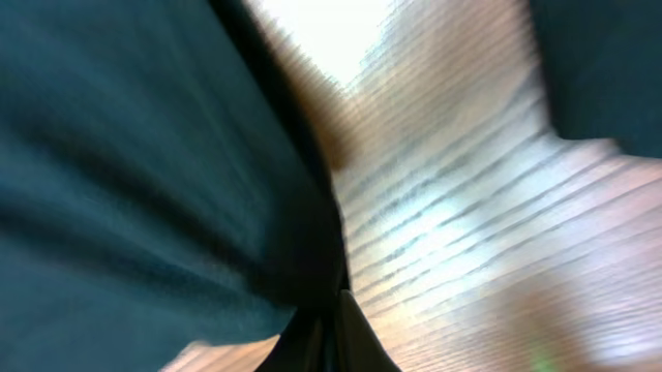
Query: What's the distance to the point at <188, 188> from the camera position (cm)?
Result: 17.6 cm.
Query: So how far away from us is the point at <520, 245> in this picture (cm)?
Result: 15.3 cm.
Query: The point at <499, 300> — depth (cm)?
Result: 16.9 cm.
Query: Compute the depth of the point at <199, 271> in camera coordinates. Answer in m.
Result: 0.201 m.
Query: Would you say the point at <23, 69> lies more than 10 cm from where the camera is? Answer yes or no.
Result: Yes.
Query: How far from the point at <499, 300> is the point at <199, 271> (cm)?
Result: 16.8 cm.
